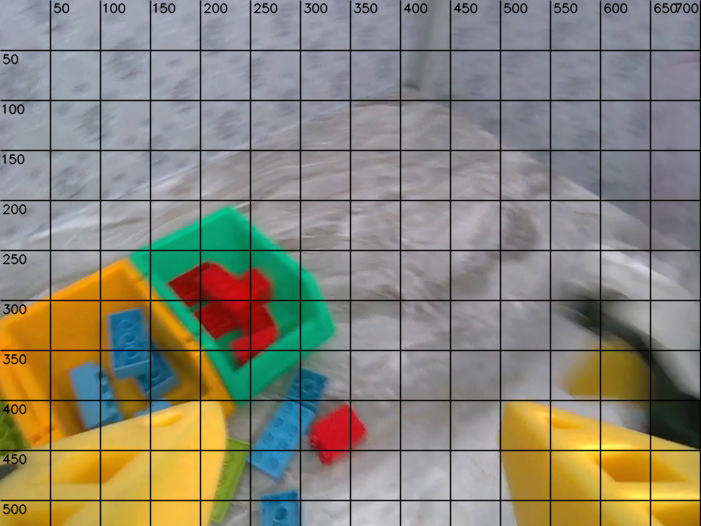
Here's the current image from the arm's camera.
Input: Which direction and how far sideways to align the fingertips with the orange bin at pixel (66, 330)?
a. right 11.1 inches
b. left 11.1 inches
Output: b. left 11.1 inches
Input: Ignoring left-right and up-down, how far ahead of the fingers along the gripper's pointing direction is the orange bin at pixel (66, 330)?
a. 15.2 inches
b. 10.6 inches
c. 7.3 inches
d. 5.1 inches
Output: b. 10.6 inches
